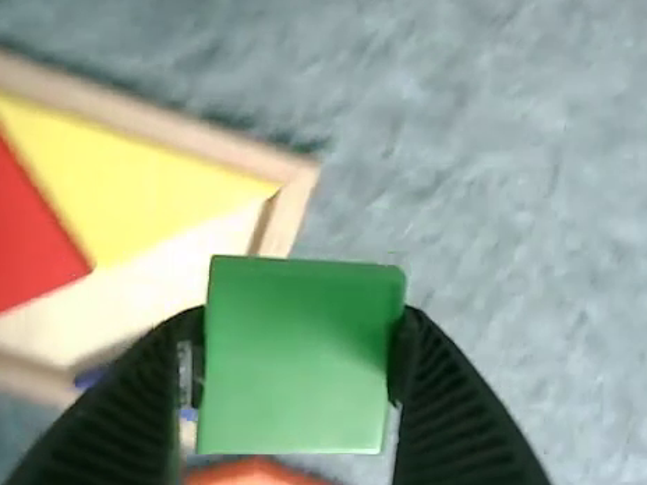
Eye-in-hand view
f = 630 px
A gripper closing on the green square needs an opening of about 3.4 cm.
The camera is separated from the red triangle near (9, 251) by 21.5 cm.
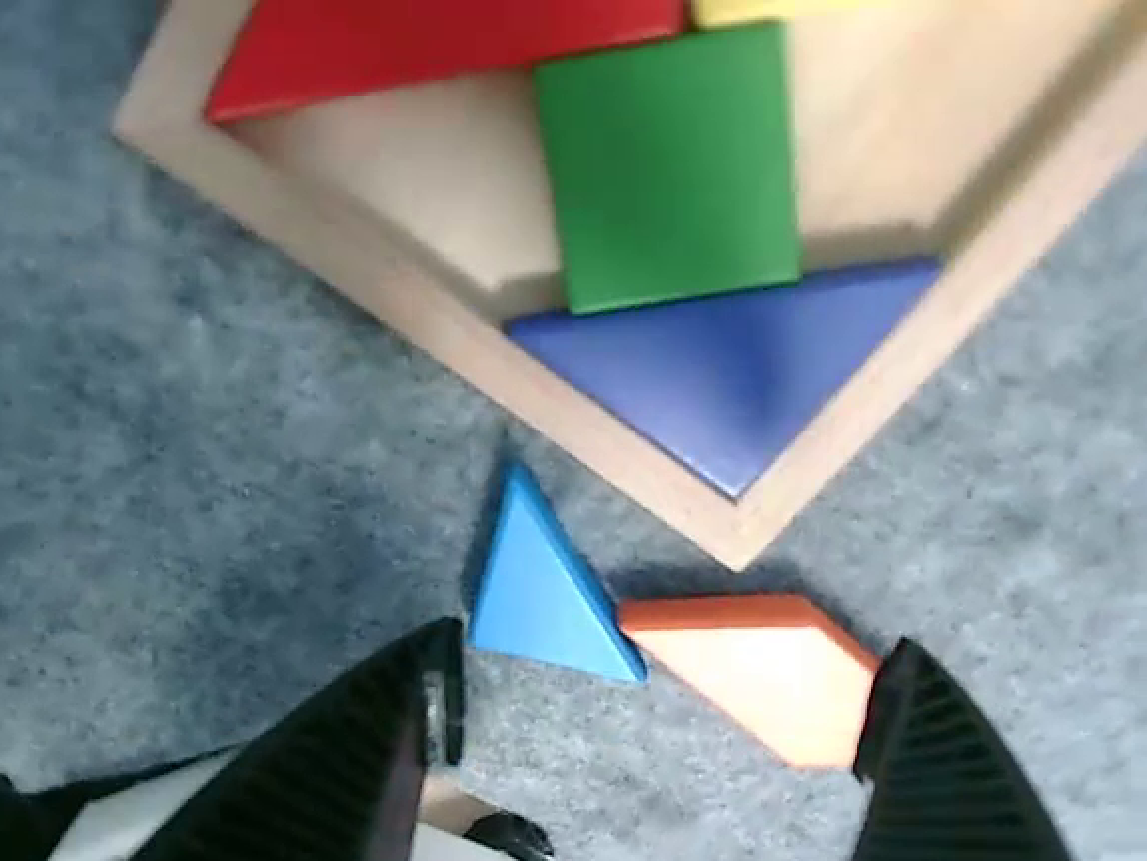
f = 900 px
The camera is separated from the green square by 12.8 cm.
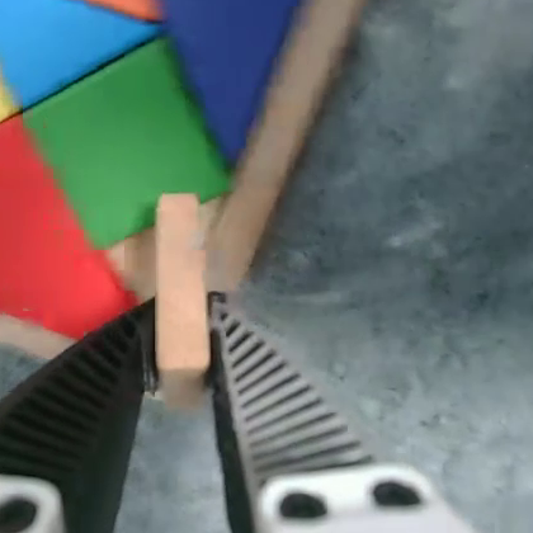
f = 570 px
The camera is separated from the small tan wooden block near (183, 343) by 11.0 cm.
